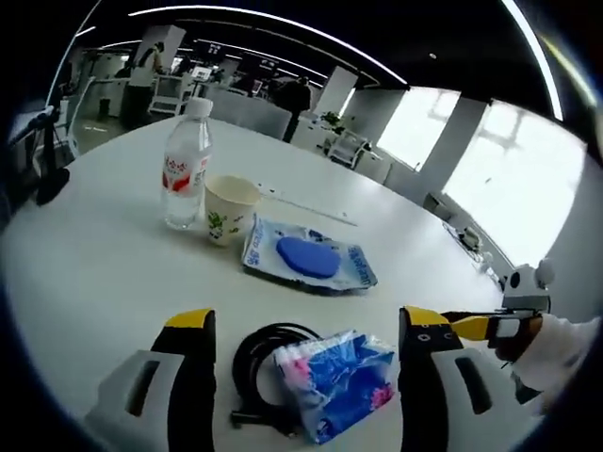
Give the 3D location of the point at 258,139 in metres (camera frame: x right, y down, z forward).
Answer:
(-0.204, -0.355, 0.773)

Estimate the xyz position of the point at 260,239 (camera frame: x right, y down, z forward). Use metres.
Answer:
(-0.068, 0.023, 0.285)

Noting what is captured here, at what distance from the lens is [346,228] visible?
464 millimetres

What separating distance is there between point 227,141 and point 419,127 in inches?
144.53

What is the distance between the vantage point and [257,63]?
2320mm

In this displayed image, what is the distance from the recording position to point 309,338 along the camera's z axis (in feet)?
0.650

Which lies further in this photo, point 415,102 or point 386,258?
point 415,102

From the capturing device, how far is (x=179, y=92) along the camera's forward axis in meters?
1.748

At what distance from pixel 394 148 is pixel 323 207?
3.815m

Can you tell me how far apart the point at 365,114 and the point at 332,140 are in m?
2.669

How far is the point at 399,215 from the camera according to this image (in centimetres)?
79.0

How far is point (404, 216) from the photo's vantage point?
809 mm

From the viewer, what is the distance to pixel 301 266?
281 millimetres

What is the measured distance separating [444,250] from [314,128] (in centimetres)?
279.1

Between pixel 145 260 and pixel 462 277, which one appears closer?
pixel 145 260

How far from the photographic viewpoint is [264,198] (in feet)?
1.353

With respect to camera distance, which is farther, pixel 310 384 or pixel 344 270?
pixel 344 270
